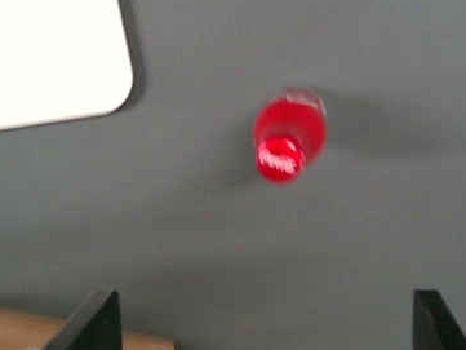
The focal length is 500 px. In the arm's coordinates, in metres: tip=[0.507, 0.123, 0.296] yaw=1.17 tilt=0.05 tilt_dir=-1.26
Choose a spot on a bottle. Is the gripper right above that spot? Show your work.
Bottle: at (276, 133)
Going straight down, the gripper lands at: (286, 180)
Offset right in the picture ≈ -0.006 m
Offset up in the picture ≈ 0.027 m
Picture right, in the arm's axes = (cos(yaw), sin(yaw)) = (cos(1.17), sin(1.17)) = (0.390, 0.921)
Picture up, in the arm's axes = (-sin(yaw), cos(yaw)) = (-0.921, 0.390)
Move = offset right × picture right + offset up × picture up = -0.006 × (0.390, 0.921) + 0.027 × (-0.921, 0.390) = (-0.027, 0.005) m
New position = tip + move = (0.507, 0.123) + (-0.027, 0.005) = (0.480, 0.128) m
Distance to move = √((-0.027)² + 0.005²) = 0.027 m
Lined up (within 0.02 m)? 0.027 ≥ 0.02, so no
